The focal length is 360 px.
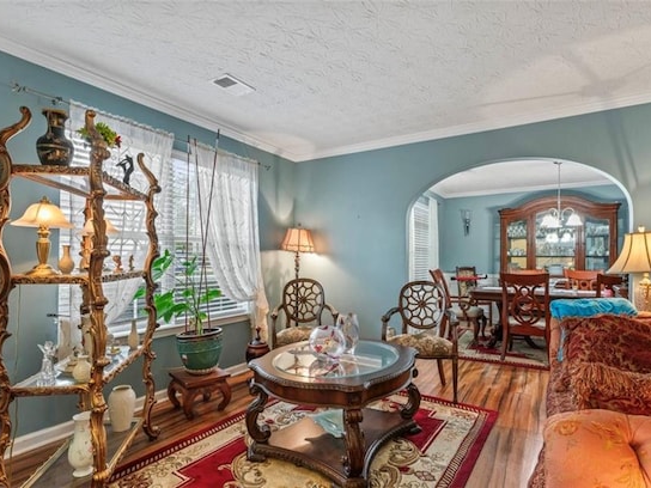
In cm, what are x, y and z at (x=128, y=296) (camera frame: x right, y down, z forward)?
(-152, 40, 273)

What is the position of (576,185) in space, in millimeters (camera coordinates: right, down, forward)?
(4313, -1000, 6369)

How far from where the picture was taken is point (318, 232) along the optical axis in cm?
468

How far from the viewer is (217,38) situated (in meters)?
2.27

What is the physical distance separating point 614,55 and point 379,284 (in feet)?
9.24

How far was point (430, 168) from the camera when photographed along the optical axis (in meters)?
4.04

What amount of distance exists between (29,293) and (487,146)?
4097 mm

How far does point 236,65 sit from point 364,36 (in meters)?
0.94

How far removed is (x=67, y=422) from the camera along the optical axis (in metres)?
2.47

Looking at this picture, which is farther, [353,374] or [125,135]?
[125,135]

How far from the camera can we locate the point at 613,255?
231 inches

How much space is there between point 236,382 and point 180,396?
0.56m

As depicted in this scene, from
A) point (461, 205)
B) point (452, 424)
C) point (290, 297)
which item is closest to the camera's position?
point (452, 424)

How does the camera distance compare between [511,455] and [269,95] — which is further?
[269,95]

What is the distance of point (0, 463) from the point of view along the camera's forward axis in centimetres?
174

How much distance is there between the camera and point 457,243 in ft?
24.4

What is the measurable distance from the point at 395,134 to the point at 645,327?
2930 millimetres

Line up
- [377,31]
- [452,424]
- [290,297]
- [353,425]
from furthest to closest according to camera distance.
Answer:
[290,297] → [452,424] → [377,31] → [353,425]

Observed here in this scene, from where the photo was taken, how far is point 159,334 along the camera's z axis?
310 centimetres

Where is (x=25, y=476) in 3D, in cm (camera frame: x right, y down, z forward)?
(-172, 134, 202)

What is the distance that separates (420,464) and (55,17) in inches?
133

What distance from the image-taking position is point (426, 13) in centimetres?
206

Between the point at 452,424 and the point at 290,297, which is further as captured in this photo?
the point at 290,297
